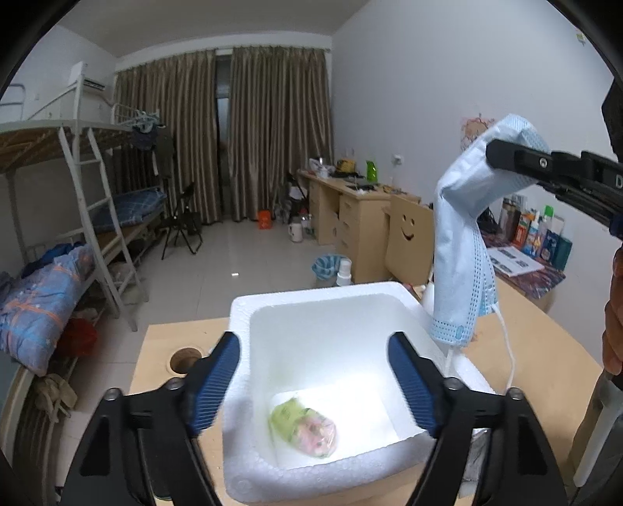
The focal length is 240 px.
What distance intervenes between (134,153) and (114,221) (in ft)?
6.979

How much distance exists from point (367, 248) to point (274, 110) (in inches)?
99.94

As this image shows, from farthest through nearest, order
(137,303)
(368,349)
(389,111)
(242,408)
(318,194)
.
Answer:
(318,194), (389,111), (137,303), (368,349), (242,408)

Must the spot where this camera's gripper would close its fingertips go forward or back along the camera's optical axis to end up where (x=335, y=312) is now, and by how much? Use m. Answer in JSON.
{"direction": "forward", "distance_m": 0.101}

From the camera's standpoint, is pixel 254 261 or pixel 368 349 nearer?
pixel 368 349

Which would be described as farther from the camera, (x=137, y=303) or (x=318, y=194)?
(x=318, y=194)

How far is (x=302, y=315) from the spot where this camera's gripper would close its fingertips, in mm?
95

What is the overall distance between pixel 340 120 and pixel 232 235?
214.5 cm

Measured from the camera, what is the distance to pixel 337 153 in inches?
124.00

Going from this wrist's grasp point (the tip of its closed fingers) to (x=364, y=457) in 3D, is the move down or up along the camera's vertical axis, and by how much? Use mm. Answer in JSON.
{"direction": "down", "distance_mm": 60}

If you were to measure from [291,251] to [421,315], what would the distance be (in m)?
2.346

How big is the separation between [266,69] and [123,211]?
8.865ft

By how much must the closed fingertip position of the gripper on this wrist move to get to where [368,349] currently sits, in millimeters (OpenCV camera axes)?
(63, 54, 127)

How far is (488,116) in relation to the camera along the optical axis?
905mm

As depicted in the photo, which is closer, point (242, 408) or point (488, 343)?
point (242, 408)

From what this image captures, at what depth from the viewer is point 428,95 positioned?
1304mm

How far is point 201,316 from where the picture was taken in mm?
1535

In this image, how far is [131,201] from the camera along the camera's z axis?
2.310 m

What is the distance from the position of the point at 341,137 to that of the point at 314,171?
76.3cm

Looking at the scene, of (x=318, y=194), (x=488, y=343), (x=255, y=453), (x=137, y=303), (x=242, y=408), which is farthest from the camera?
(x=318, y=194)

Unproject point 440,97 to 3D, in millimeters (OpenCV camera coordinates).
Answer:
(912, -1245, 1200)

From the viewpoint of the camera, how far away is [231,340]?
3.99 inches

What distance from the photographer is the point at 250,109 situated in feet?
8.838

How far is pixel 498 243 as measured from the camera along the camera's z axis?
859 mm

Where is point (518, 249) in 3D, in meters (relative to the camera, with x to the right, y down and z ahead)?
(0.962, -0.101, 0.819)

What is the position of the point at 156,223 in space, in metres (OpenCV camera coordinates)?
(-2.090, -0.634, 2.661)

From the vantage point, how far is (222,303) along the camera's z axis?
1.681 m
